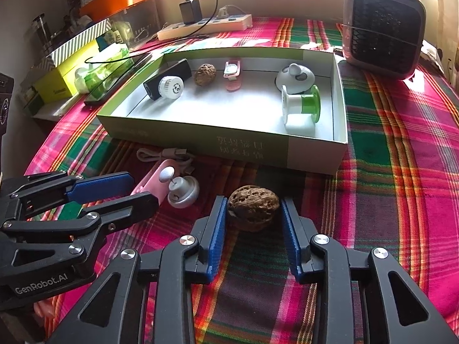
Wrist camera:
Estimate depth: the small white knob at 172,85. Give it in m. Somewhere near 0.209 metres.
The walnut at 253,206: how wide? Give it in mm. Just about 27 millimetres.
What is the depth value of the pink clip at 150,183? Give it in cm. Around 12.7 centimetres.
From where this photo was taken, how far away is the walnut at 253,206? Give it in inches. Maybe 4.1 inches.
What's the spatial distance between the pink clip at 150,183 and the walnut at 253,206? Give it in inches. That's roughly 3.0 inches.
